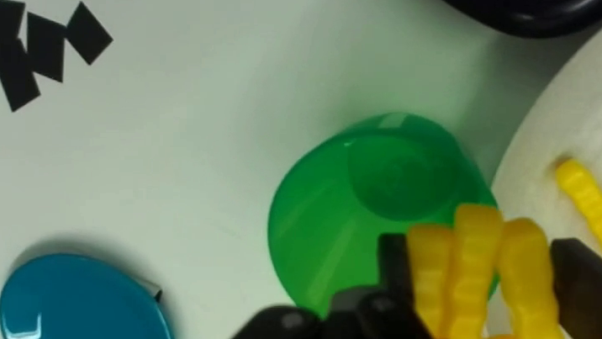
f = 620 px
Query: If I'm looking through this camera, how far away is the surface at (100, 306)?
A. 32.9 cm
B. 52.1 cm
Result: A
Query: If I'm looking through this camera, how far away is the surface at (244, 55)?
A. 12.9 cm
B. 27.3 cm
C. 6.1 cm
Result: B
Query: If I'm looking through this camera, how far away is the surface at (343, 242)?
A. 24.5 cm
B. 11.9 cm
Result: A
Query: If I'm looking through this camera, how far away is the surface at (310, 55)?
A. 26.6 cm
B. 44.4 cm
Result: A
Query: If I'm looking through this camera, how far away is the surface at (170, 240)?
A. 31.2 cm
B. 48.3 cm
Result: A
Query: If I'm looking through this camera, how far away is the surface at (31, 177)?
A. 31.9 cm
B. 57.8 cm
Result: A
